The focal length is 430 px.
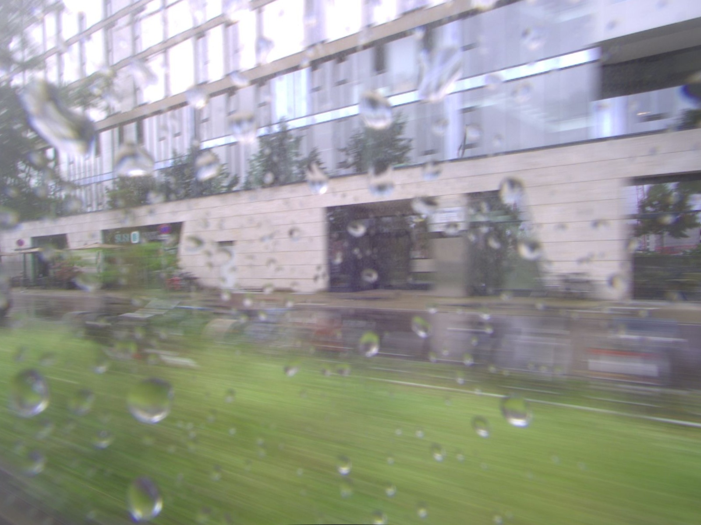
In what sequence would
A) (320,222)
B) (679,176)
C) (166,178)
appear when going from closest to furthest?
(679,176) → (320,222) → (166,178)

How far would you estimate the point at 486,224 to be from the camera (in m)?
16.0

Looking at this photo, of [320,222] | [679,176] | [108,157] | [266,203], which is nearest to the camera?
[108,157]

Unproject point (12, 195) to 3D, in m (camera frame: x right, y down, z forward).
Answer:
(-9.38, -1.80, 11.69)

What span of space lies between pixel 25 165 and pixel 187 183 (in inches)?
544

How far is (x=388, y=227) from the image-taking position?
71.1 feet

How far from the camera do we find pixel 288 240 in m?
20.0

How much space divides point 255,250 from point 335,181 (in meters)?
5.48

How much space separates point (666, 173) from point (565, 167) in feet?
8.72

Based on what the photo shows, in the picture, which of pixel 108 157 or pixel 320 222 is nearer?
pixel 108 157

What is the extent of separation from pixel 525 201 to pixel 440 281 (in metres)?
3.86

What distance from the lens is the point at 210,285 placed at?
2272 centimetres

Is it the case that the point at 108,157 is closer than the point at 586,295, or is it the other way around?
the point at 108,157

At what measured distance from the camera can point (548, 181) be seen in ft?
47.4

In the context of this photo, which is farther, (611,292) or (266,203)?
(266,203)

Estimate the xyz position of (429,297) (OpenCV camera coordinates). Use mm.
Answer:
(2972, 1286, 16279)

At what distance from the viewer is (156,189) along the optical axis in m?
25.5

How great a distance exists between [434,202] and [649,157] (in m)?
7.04

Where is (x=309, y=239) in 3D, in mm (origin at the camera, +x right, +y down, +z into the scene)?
(-1875, -1014, 19407)

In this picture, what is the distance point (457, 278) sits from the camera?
15265mm

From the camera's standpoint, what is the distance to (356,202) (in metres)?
18.2

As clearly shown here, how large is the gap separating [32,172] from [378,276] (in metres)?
13.8

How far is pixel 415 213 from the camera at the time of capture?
1927 cm
